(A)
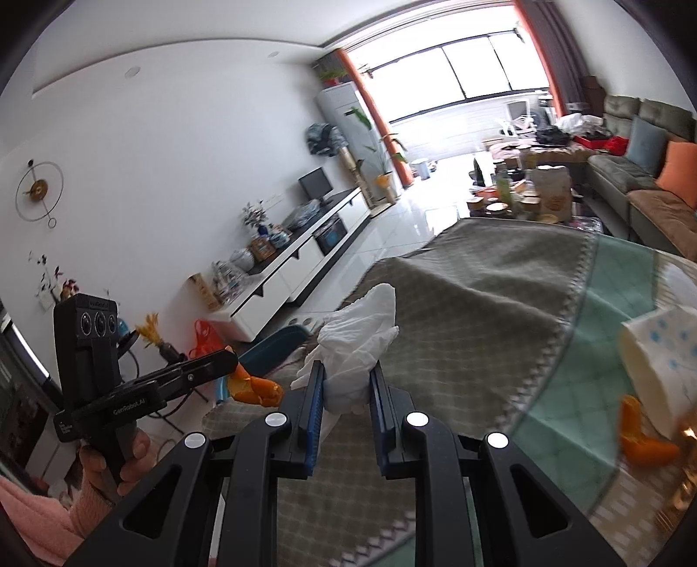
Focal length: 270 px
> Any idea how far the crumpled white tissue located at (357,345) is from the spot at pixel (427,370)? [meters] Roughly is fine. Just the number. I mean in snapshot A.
0.11
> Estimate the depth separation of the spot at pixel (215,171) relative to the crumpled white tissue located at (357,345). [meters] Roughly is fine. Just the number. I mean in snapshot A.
1.72
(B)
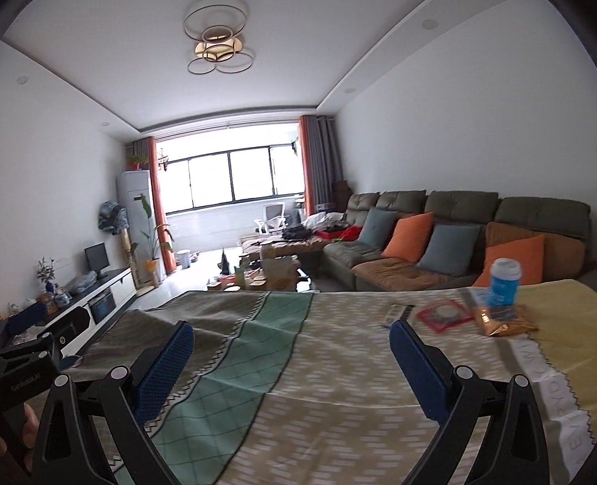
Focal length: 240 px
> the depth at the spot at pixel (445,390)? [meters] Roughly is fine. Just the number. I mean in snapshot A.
0.18
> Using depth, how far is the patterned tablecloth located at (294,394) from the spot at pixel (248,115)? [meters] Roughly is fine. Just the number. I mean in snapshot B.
3.85
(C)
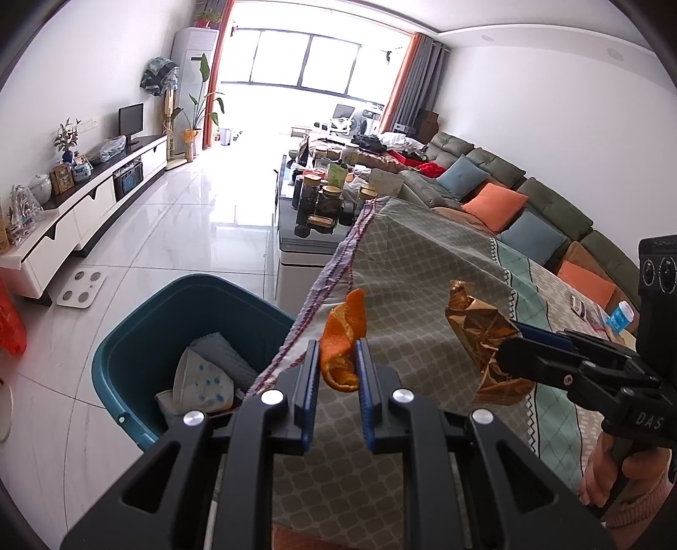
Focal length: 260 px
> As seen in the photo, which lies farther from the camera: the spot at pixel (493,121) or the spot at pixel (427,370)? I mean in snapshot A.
spot at pixel (493,121)
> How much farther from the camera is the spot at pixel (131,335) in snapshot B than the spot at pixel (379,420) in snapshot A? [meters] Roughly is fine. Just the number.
0.23
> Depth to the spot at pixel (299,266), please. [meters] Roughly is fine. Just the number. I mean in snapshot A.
2.06
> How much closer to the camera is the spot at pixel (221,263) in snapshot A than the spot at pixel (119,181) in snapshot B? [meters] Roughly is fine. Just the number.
1.01
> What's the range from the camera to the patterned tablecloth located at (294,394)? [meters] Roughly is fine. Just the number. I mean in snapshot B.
0.21
